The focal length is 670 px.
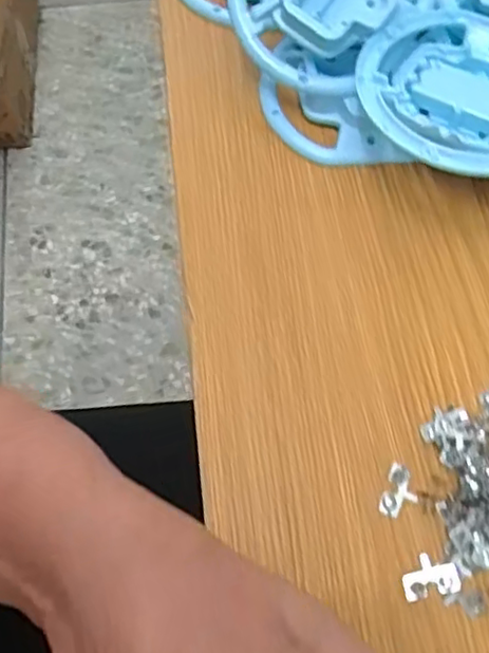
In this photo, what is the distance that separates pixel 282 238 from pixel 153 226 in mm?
914

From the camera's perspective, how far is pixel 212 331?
0.31 metres

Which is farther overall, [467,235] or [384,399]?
[467,235]

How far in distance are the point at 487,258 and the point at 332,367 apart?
99 mm

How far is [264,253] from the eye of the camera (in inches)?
12.64

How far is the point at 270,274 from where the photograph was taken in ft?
1.04

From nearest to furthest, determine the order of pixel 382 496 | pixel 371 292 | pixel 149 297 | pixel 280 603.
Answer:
pixel 280 603, pixel 382 496, pixel 371 292, pixel 149 297

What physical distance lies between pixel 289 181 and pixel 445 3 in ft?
0.40

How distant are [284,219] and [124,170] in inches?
40.43

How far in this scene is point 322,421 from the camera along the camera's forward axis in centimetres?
28.8

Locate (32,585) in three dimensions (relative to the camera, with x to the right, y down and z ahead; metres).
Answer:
(-0.066, 0.080, 0.217)

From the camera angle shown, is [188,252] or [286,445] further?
[188,252]

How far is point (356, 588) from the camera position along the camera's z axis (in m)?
0.27

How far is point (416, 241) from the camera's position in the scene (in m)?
0.33

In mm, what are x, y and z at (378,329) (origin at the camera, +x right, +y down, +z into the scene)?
(62, 1, 305)

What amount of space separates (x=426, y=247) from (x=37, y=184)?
3.566 ft

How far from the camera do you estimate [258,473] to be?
28.3cm

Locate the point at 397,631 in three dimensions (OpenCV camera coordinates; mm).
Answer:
(58, 115, 260)

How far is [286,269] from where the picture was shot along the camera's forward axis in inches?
12.50

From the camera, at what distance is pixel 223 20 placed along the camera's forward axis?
38.1cm

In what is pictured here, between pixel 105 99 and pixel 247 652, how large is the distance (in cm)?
137.2

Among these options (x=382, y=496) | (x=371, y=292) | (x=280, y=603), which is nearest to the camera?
(x=280, y=603)
